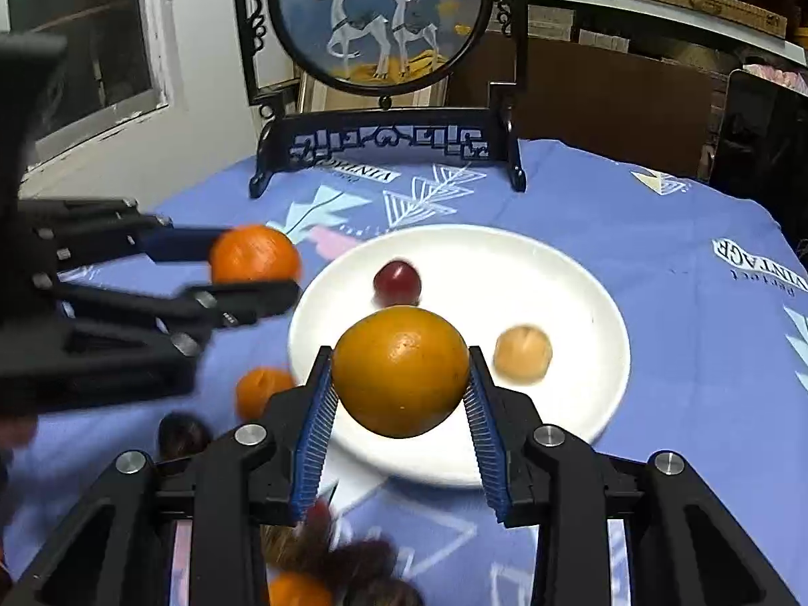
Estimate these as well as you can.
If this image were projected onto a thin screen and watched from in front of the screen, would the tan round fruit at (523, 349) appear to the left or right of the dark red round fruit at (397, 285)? Right.
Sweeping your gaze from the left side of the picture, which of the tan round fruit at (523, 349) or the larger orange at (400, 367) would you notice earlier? The larger orange.
